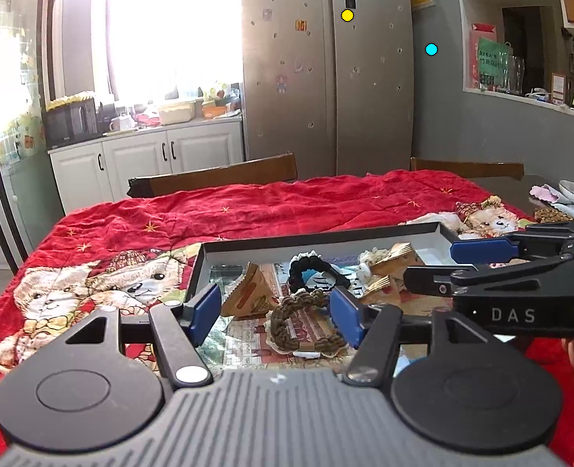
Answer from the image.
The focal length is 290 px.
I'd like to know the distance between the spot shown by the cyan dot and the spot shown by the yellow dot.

My estimate is 48.7 centimeters.

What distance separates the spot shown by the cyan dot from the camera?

Close to 118.1 centimeters.

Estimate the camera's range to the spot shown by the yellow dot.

I'd estimate 112.2 centimeters.

